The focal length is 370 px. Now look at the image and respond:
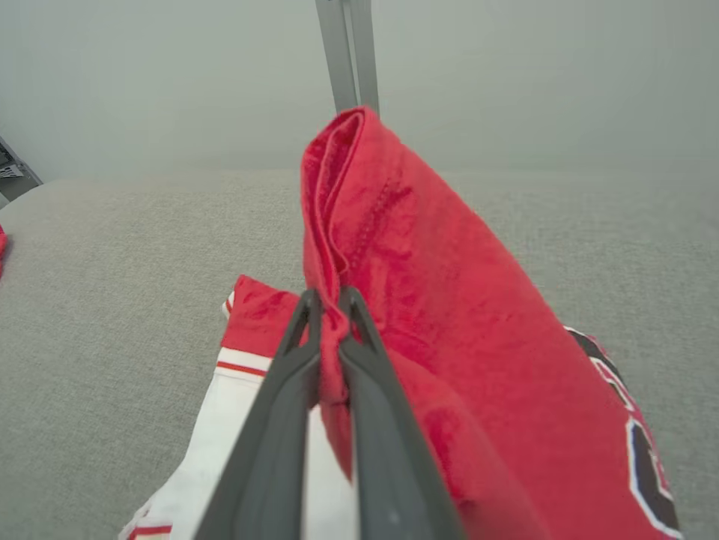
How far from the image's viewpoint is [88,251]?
1.198ft

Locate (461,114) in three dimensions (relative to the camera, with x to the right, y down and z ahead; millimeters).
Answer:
(165, -253, 620)

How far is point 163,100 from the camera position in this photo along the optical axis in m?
0.71

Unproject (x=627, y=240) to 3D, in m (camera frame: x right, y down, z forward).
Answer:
(0.199, -0.022, 0.295)

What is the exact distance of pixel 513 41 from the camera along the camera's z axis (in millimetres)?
526

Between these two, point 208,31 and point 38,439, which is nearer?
point 38,439

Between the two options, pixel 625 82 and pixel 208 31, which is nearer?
pixel 625 82

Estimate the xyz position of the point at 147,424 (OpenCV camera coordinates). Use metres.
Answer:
(-0.141, 0.104, 0.231)

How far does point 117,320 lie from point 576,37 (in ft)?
2.10

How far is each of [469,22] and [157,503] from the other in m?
0.63

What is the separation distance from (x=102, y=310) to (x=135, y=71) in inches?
23.90

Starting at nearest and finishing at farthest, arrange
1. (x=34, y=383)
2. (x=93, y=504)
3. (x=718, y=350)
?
1. (x=93, y=504)
2. (x=718, y=350)
3. (x=34, y=383)

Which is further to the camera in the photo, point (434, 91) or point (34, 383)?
point (434, 91)

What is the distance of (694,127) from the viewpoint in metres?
0.56

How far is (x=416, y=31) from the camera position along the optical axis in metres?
0.54

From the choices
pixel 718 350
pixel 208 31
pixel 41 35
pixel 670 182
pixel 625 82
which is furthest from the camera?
pixel 41 35

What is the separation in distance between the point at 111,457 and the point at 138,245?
0.694 feet

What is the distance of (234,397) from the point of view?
0.727 ft

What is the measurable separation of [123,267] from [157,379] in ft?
0.48

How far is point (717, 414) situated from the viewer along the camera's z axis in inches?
8.14

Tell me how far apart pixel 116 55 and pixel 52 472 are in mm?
754

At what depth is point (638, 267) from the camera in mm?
276

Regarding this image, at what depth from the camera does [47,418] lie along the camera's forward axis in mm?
243
